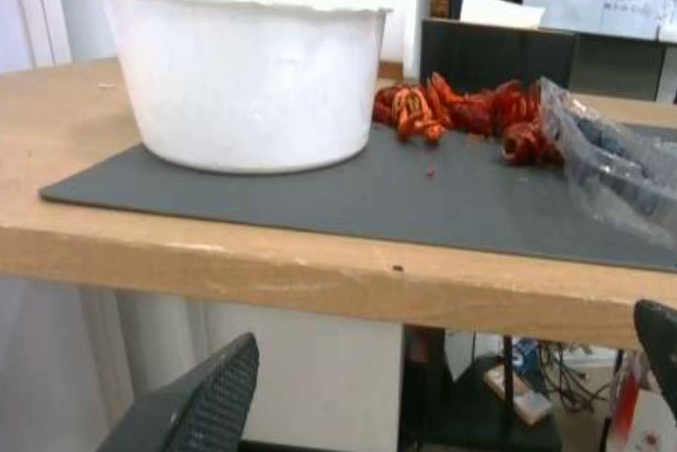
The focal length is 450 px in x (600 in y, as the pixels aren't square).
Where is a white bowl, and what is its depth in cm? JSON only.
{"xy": [242, 73], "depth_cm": 29.3}
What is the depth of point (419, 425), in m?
1.235
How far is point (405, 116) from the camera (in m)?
0.450
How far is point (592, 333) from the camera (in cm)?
23.3
